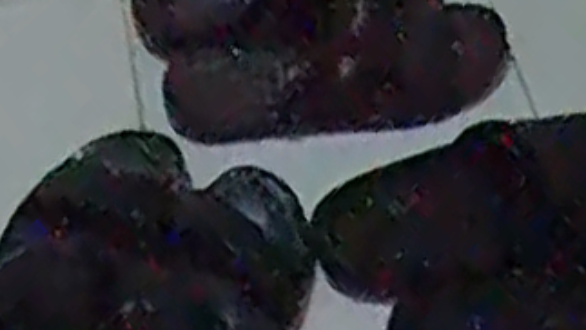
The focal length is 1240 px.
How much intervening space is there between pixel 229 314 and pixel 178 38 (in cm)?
24.2

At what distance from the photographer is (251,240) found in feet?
2.981

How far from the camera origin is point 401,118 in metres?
1.010

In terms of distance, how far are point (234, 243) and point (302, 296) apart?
0.212 feet

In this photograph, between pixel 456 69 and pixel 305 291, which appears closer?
pixel 305 291

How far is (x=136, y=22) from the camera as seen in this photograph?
3.300 feet

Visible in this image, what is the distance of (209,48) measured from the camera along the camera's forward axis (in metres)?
1.009

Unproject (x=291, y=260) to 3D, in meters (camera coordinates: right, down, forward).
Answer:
(-0.001, 0.069, 0.901)

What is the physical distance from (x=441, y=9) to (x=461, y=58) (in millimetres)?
46

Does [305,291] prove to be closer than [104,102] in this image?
Yes

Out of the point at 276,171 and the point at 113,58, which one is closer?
the point at 276,171

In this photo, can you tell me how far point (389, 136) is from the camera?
99.9cm

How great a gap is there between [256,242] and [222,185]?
4.9 cm

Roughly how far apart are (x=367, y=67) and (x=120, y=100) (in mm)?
206

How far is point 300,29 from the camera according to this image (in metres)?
1.024

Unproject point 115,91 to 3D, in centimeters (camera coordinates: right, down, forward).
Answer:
(-14.8, -6.1, 102.9)

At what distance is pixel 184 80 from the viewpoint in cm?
100.2

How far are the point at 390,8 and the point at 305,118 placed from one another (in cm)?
12.5

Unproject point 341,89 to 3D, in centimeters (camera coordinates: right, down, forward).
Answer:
(4.0, -6.2, 101.7)

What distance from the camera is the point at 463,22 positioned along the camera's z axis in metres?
1.042

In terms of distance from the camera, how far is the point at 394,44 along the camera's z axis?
1.032 metres
